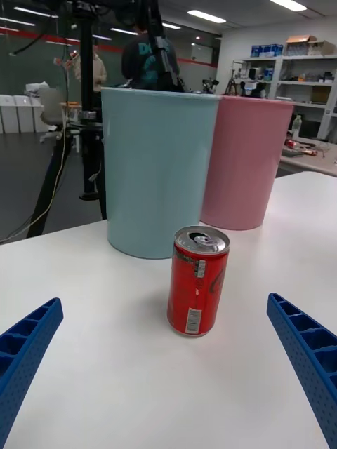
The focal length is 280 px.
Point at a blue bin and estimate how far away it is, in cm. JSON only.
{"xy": [157, 159], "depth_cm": 33.5}
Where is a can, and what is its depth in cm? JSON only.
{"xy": [199, 262], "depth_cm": 24.0}
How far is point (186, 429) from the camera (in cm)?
19.8
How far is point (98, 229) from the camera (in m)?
0.475
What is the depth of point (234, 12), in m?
6.099
